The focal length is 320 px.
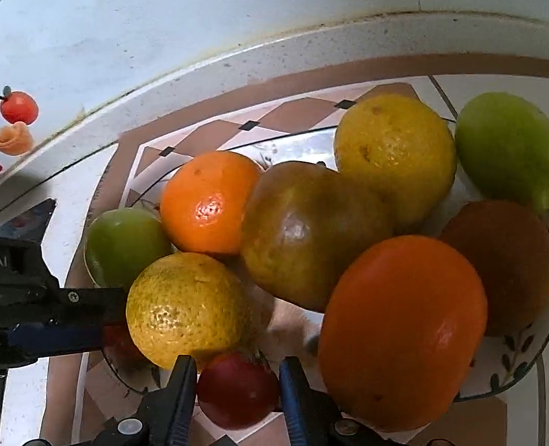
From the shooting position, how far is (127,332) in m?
0.152

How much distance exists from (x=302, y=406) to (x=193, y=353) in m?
0.055

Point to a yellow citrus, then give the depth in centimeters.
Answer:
(189, 309), 12.0 centimeters

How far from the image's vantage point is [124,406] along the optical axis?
164mm

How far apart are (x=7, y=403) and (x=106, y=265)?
0.222m

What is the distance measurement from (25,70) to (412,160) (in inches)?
15.02

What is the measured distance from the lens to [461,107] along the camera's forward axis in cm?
21.3

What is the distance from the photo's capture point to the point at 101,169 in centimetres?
32.6

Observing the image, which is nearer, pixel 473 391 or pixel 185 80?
pixel 473 391

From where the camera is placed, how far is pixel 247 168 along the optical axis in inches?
6.55

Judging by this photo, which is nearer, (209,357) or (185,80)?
(209,357)

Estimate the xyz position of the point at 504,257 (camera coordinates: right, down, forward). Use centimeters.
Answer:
(8.3, 0.8, 9.4)

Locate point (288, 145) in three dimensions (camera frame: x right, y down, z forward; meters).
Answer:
(0.009, -0.050, 0.204)

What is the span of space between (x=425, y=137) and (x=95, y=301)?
0.163 m

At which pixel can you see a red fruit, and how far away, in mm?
(238, 389), 97 mm

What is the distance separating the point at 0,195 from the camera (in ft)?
1.311

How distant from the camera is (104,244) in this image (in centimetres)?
15.9

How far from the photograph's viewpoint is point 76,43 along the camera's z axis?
24.7 centimetres

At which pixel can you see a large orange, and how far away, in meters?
[402, 333], 0.072 meters

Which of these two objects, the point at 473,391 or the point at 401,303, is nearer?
the point at 401,303
